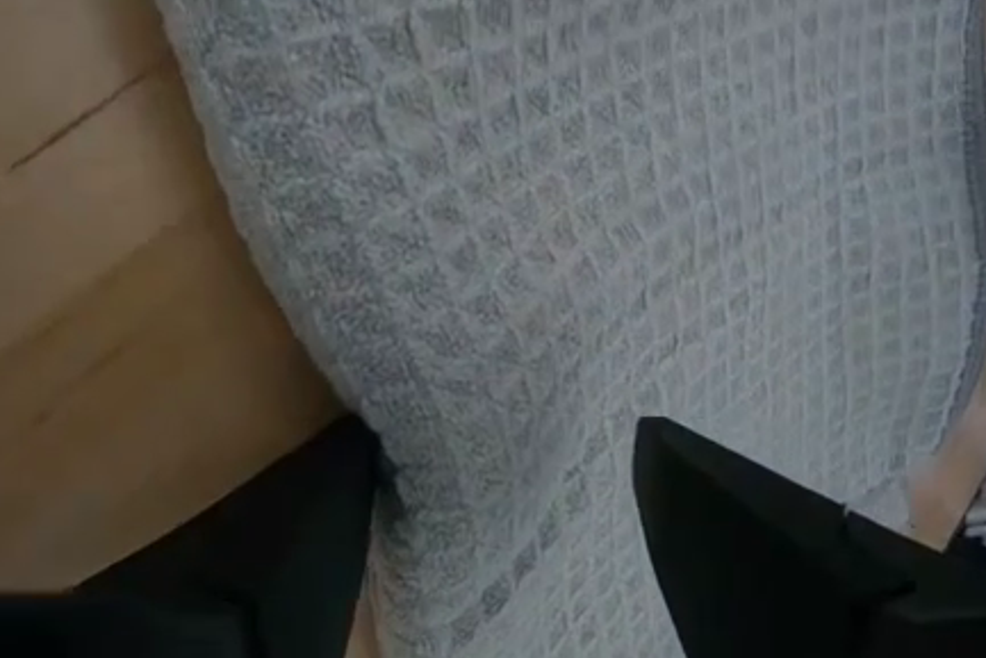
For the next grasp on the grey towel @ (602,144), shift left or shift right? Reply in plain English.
To reach the grey towel @ (602,144), the hand has to go right.

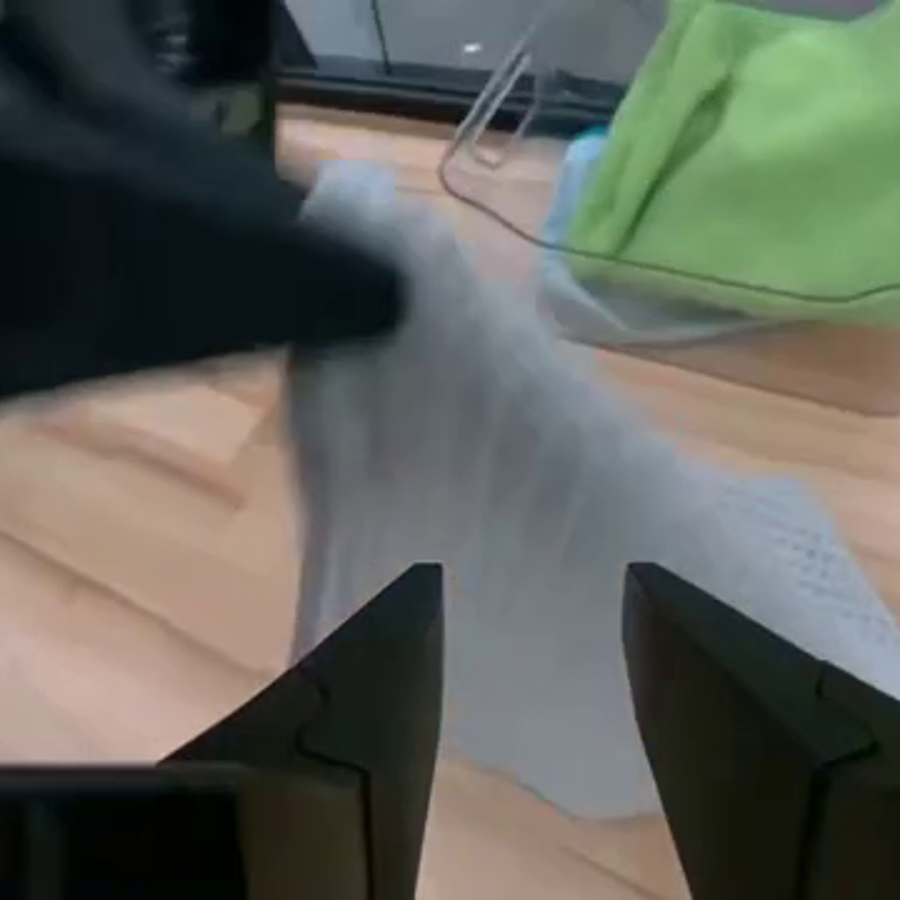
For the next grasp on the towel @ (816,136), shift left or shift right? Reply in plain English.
To reach the towel @ (816,136), the hand has to go right.

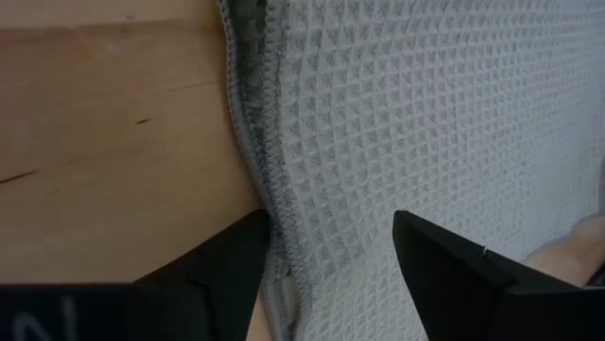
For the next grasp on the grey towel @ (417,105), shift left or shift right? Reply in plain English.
To reach the grey towel @ (417,105), the hand has to go right.

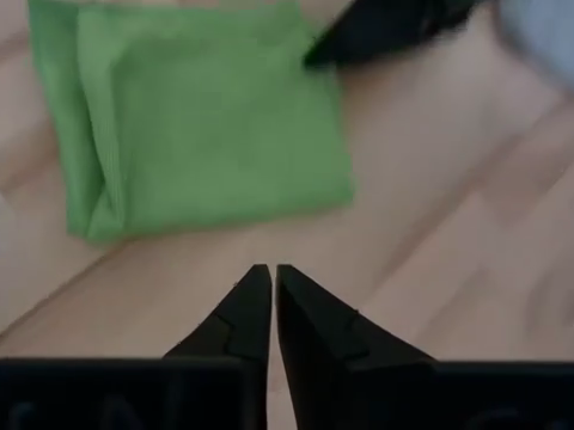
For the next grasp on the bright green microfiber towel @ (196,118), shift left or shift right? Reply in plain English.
To reach the bright green microfiber towel @ (196,118), the hand has to go left.

